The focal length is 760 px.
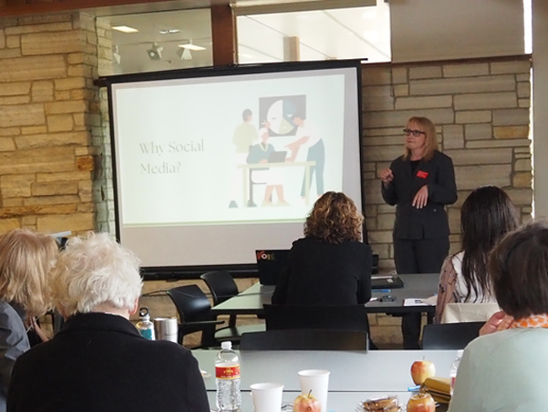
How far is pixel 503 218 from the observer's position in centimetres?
311

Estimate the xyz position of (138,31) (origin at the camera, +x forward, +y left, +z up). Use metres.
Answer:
(6.74, 1.20, 1.54)

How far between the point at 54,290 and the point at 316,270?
181 centimetres

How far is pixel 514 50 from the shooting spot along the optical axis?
601 centimetres

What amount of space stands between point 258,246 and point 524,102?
2.43 meters

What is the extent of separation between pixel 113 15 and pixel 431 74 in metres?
2.81

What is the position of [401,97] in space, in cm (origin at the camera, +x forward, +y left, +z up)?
(615, -103, 88)

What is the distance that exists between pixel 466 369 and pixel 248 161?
16.1 feet

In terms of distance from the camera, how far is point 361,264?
12.0ft

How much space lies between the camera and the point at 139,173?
21.5 ft

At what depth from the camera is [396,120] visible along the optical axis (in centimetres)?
619

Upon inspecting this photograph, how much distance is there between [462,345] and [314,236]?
112 cm

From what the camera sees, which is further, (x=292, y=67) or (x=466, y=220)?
(x=292, y=67)

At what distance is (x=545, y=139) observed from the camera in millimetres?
5981

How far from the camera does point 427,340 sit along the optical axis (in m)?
2.74

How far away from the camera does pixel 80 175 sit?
21.7ft

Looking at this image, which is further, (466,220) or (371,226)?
(371,226)

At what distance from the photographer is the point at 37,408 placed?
1.73m

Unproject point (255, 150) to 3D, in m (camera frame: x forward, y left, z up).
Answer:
(6.36, 0.15, 0.46)

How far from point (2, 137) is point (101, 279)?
17.3ft

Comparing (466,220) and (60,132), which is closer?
(466,220)
